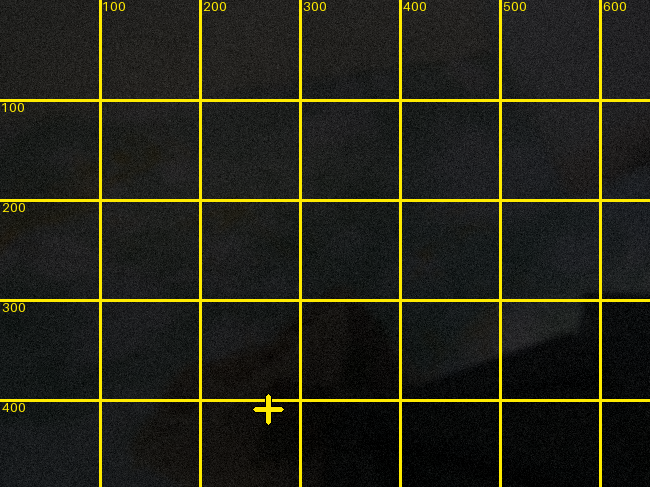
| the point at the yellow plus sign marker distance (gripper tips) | 3 centimetres |
